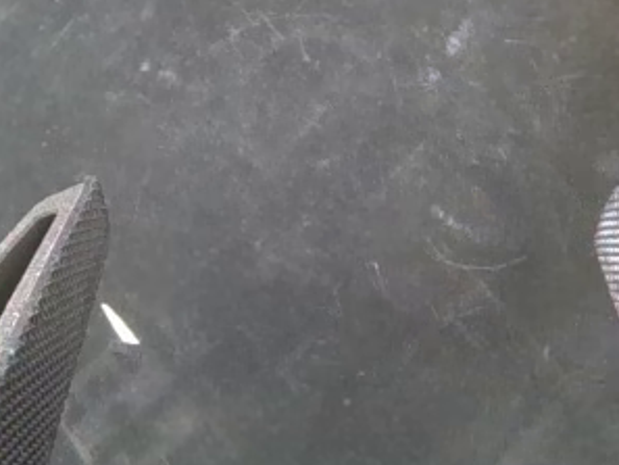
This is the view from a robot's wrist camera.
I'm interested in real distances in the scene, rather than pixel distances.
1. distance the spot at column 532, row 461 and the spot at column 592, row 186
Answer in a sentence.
A string stretched from the spot at column 532, row 461 to the spot at column 592, row 186 would measure 105mm.
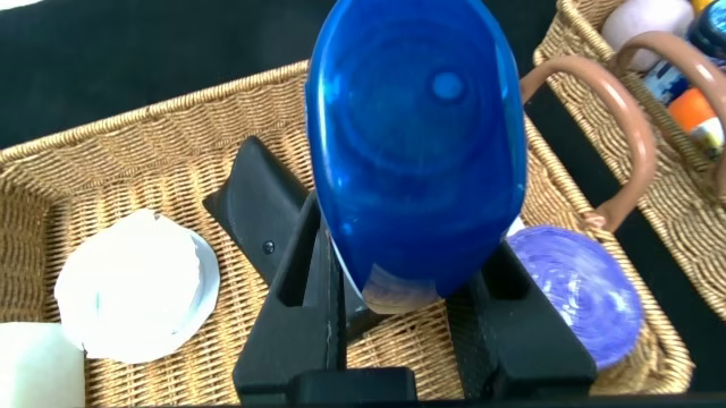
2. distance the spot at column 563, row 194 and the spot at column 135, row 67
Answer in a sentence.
A string stretched from the spot at column 563, row 194 to the spot at column 135, row 67 would measure 436mm.
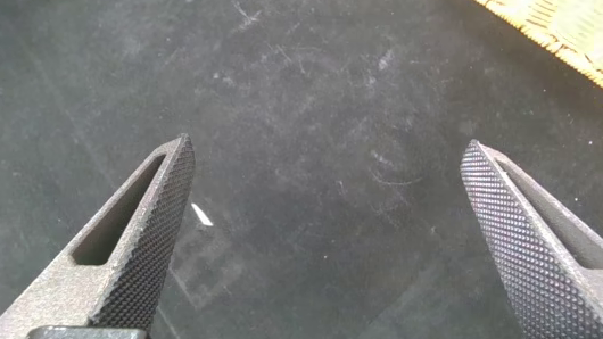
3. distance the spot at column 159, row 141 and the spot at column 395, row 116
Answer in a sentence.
A string stretched from the spot at column 159, row 141 to the spot at column 395, row 116 would measure 186mm.
